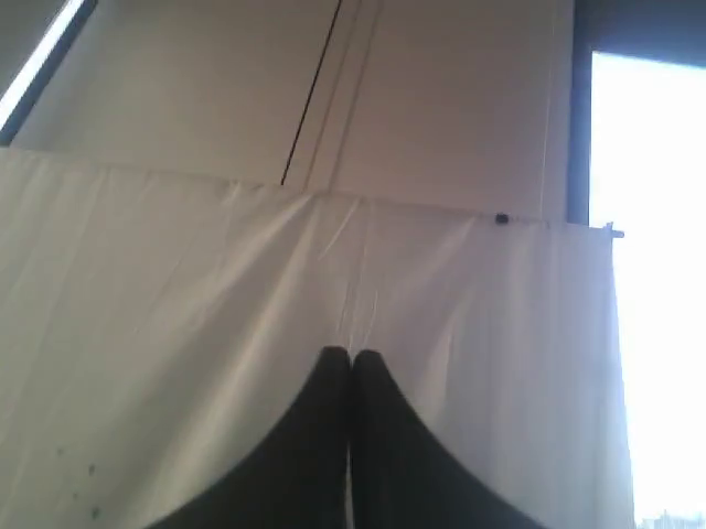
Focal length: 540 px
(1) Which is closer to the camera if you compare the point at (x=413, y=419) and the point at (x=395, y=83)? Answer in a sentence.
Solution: Weighing the point at (x=413, y=419) against the point at (x=395, y=83) for camera distance, the nearer is the point at (x=413, y=419).
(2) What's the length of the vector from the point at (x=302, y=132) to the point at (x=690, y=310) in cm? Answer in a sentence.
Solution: The real-world distance between the point at (x=302, y=132) and the point at (x=690, y=310) is approximately 23 cm.
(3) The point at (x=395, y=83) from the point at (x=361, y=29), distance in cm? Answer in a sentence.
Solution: Between the point at (x=395, y=83) and the point at (x=361, y=29), the distance is 6 cm.
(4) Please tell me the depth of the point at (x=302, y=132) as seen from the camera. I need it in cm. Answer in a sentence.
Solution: Along the camera's viewing axis, the point at (x=302, y=132) is 34 cm out.
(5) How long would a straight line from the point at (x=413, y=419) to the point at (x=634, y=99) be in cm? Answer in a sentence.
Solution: The segment joining the point at (x=413, y=419) and the point at (x=634, y=99) has a length of 31 cm.
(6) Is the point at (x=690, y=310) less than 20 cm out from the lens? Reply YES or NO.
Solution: NO
